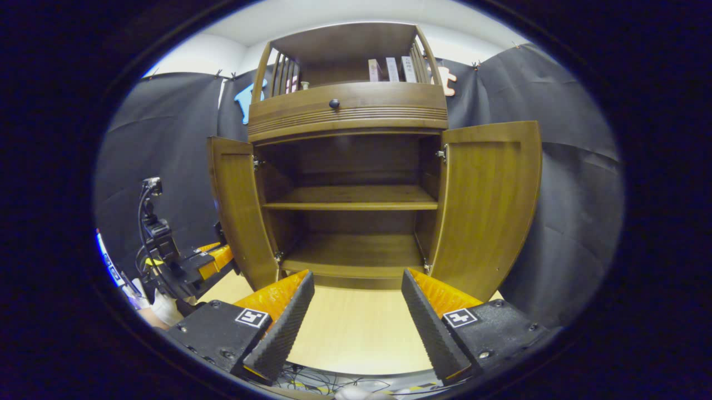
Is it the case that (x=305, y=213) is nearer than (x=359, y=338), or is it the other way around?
(x=359, y=338)

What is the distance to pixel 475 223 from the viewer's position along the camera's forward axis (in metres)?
0.28

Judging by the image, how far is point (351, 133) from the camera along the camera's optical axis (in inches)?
15.87

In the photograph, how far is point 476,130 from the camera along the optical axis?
0.23 meters

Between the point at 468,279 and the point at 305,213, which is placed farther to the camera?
the point at 305,213

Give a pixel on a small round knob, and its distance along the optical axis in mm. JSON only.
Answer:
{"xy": [334, 103], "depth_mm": 367}

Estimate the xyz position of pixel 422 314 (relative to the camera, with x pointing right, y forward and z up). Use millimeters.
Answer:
(41, 86, -78)

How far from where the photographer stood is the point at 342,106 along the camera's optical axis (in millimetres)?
378

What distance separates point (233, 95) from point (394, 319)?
1.63 metres

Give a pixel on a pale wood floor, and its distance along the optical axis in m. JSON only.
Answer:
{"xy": [351, 328], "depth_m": 0.407}

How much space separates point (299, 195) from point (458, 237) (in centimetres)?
52.5

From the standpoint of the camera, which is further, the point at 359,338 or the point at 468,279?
the point at 359,338

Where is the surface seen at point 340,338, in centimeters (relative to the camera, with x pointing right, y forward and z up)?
(-4.8, 36.6, -43.2)

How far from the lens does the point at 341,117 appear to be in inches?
15.22

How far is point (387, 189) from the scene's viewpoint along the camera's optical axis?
63.3 centimetres

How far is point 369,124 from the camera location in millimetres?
385

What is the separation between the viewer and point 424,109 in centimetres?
35.4

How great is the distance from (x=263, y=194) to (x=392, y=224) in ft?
1.93

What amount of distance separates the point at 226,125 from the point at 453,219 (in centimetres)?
134.5
